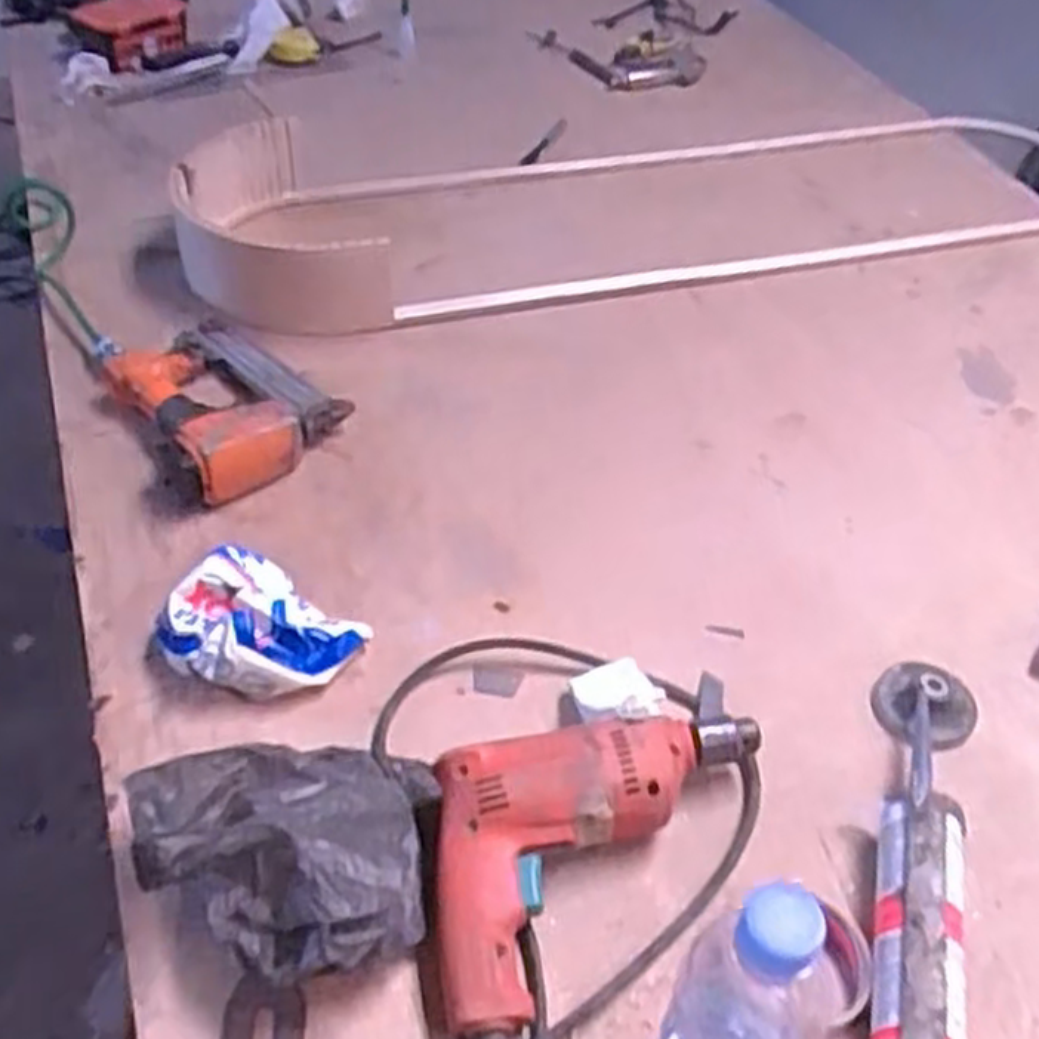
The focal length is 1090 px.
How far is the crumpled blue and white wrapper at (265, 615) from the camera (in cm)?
78.8
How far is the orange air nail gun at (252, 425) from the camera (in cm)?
98.6
